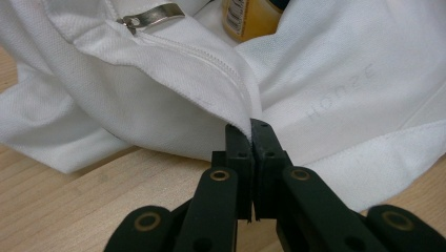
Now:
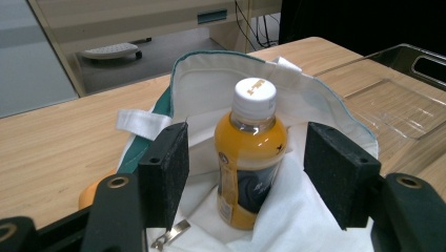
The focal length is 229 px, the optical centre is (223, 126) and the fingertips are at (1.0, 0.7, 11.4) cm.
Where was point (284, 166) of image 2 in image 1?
out of view
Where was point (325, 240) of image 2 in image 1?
[384, 49]
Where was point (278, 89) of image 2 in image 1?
out of view
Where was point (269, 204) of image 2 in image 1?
out of view
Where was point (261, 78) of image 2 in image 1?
out of view
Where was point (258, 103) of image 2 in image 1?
out of view
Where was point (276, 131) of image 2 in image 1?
out of view
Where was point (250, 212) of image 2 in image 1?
[273, 10]
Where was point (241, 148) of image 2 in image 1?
out of view
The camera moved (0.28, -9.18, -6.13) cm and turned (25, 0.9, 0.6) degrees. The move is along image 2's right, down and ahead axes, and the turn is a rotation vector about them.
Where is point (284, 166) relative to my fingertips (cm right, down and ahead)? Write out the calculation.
Same point in image 1: out of view, so can't triangulate
Depth by eye ≈ 23.5 cm
Right of the camera = (x − centre x) × depth ÷ focal length = (284 − 223) × 23.5 ÷ 229 = 6.3 cm
Down from the camera = (y − centre y) × depth ÷ focal length = (166 − 126) × 23.5 ÷ 229 = 4.1 cm
From the fingertips = (right, down, depth) − fingertips = (6.3, 4.1, 23.5) − (1.0, 0.7, 11.4) = (5.3, 3.4, 12.1) cm
Is that point where the fingertips would close? no
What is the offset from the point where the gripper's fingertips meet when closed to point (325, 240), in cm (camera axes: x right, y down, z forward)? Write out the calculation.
Same point in image 1: (384, 49)
Lens distortion: small
Corrected for the turn = (384, 49) rotated by (-25, -0.9, -0.6) degrees = (371, 150)
Parallax in y = 150 − 240 = -90 px
Pixels from centre = 150 − 126 = 24 px
Depth = (focal length × move down − pixels from centre × move ahead) ÷ parallax = (229 × (-9.18) − 24 × (-6.13)) ÷ (-90) = (-2102.22 − (-147.12)) ÷ (-90) = -1955.1 ÷ (-90) = 21.7 cm
Right of the camera ≈ 9.8 cm
Down from the camera ≈ 11.0 cm
From the fingertips = (right, down, depth) − fingertips = (9.8, 11.0, 21.7) − (1.0, 0.7, 11.4) = (8.8, 10.3, 10.3) cm
Is that point where the fingertips would close? no
